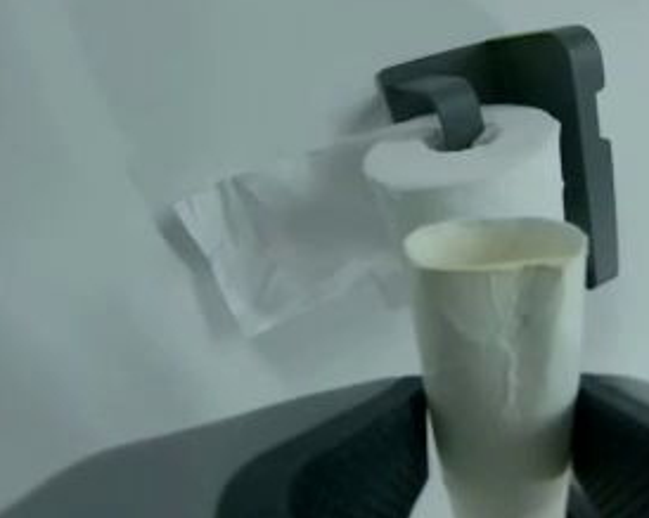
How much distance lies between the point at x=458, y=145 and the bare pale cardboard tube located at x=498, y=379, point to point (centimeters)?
11.4 centimeters
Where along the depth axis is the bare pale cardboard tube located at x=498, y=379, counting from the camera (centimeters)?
7.0 centimeters
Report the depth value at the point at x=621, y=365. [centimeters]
34.5 centimeters
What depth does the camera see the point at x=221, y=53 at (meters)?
0.201 meters
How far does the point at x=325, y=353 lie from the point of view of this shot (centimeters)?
29.9 centimeters
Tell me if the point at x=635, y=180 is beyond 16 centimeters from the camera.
Yes
